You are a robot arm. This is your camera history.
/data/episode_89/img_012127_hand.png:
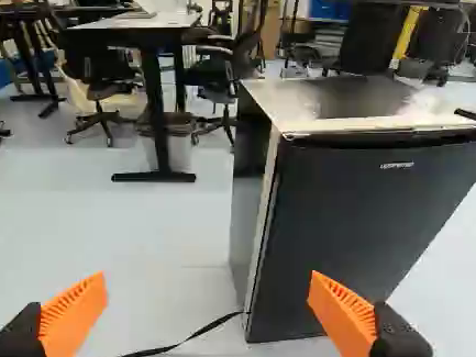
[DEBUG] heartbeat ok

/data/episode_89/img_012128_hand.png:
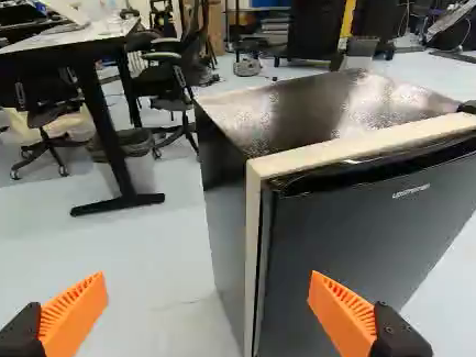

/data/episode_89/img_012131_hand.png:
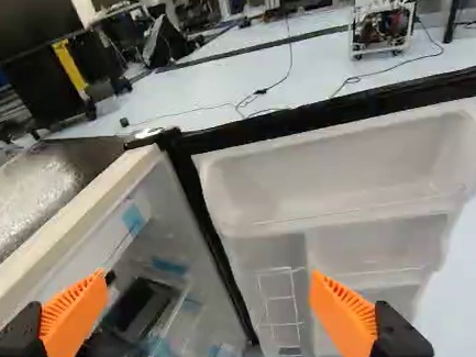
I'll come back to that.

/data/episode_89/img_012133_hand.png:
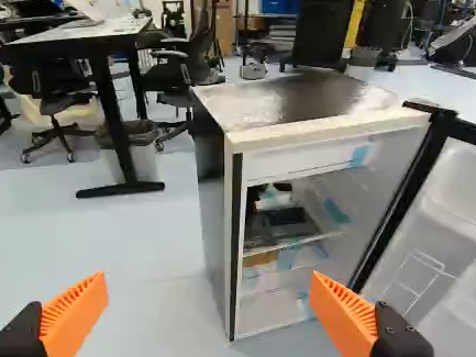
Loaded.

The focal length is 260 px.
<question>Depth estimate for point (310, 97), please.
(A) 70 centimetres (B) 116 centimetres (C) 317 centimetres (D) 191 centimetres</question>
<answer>(A) 70 centimetres</answer>
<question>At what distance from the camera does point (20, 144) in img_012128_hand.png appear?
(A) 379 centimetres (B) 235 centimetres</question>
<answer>(B) 235 centimetres</answer>
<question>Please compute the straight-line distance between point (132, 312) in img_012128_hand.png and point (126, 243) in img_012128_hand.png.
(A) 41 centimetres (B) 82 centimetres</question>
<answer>(A) 41 centimetres</answer>
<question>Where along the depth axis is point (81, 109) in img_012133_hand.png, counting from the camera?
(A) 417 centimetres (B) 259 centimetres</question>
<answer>(B) 259 centimetres</answer>
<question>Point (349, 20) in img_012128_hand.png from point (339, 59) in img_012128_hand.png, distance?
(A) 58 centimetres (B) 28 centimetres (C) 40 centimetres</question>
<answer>(A) 58 centimetres</answer>
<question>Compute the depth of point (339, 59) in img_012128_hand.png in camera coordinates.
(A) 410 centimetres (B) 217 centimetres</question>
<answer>(A) 410 centimetres</answer>
